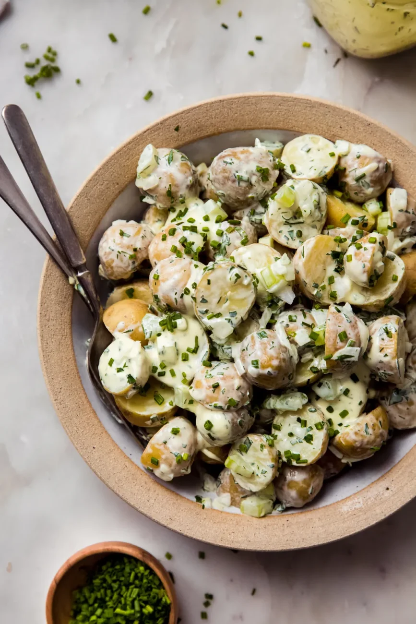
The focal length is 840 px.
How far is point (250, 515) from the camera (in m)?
0.51
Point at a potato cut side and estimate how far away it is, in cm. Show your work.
Position in the image: (148, 405)
Opposite edges: (122, 413), (174, 397)
Span in the image = sqrt((174 - 122)^2 + (413 - 397)^2) = 54 px
Actual span ≈ 3.2 cm
Depth = focal length * actual span / span in the image = 840 * 3.2 / 54 = 49.8 cm
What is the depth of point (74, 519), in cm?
58.6
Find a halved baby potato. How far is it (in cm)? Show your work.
Position in the image: (321, 270)
Opposite edges: (311, 238), (332, 303)
Span in the image = sqrt((332 - 311)^2 + (303 - 238)^2) = 68 px
Actual span ≈ 3.9 cm
Depth = focal length * actual span / span in the image = 840 * 3.9 / 68 = 48.2 cm
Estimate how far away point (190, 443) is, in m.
0.49
